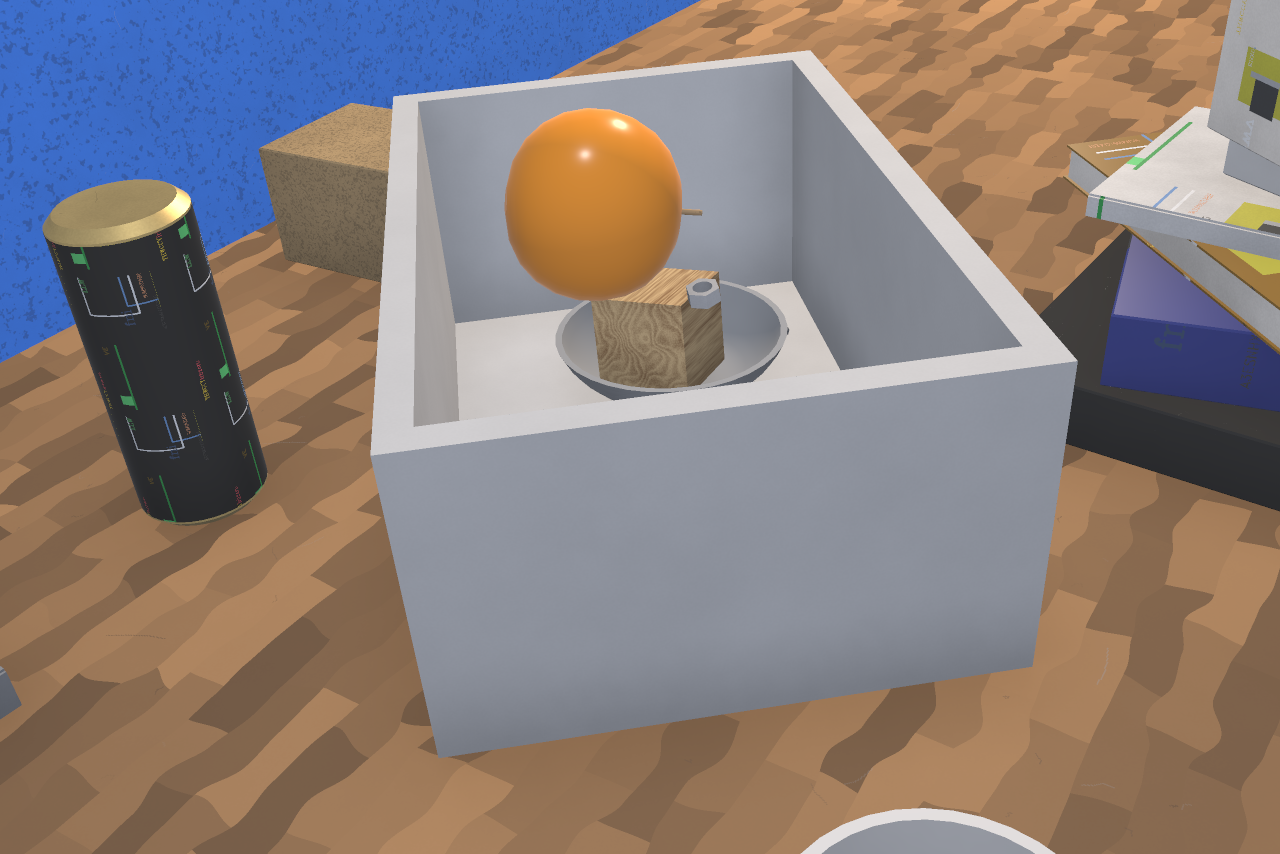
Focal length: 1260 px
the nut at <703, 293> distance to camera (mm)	523
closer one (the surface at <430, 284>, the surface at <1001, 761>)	surface at <1001, 761>
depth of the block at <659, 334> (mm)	538
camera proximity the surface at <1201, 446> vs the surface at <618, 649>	surface at <618, 649>
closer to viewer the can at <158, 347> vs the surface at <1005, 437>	surface at <1005, 437>
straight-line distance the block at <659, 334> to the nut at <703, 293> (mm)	28
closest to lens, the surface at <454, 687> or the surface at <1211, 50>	surface at <454, 687>
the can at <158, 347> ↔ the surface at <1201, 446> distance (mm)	401
